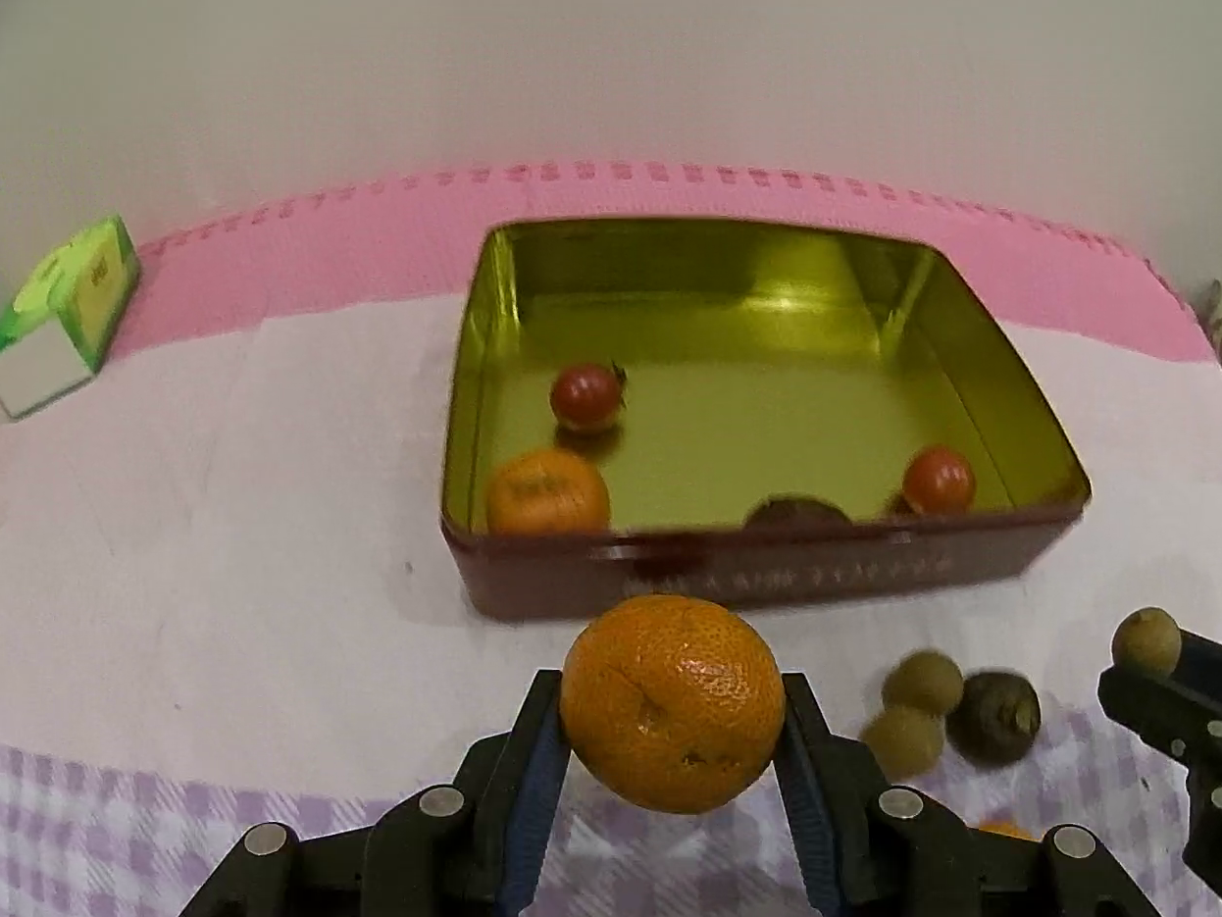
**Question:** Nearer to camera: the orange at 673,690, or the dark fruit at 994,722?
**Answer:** That's the orange.

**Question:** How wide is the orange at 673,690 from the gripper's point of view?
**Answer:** I'd say 3.9cm.

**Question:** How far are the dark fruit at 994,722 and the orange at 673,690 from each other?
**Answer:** Just about 14.1cm.

